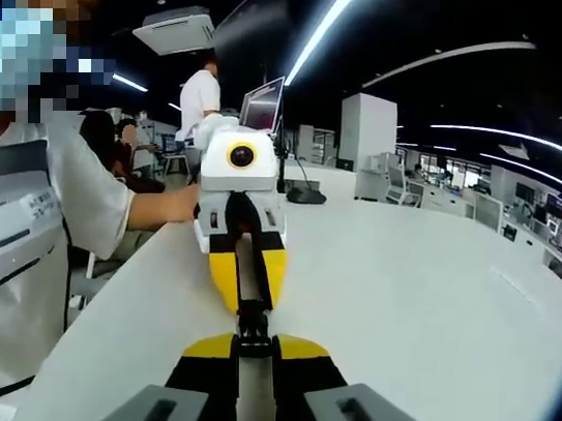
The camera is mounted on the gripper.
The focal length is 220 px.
The vertical direction in the picture that takes the small black buckle to the white shirt located at (201, 92) is up.
the depth move for the white shirt located at (201, 92) to reach the small black buckle, relative to the camera, is closer
In camera directions, the monitor located at (261, 106) must be moved to the white shirt located at (201, 92) by 0.299m to the left, 0.180m up and 0.093m forward.
